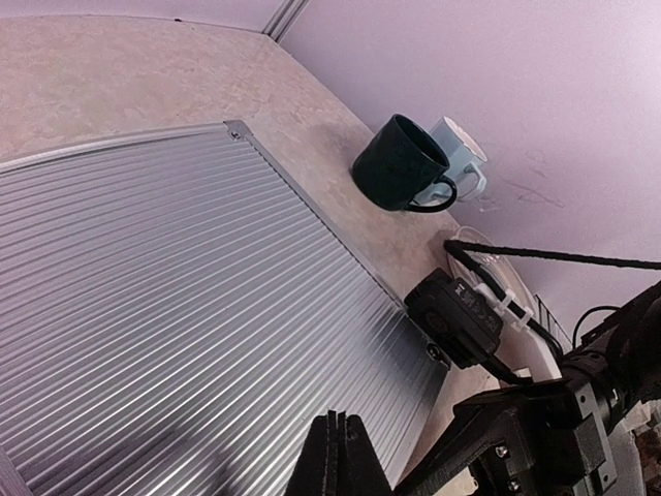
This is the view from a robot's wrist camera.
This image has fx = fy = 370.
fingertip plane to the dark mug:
0.317 metres
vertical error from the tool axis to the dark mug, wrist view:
Up 0.005 metres
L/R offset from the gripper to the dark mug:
Right 0.077 metres
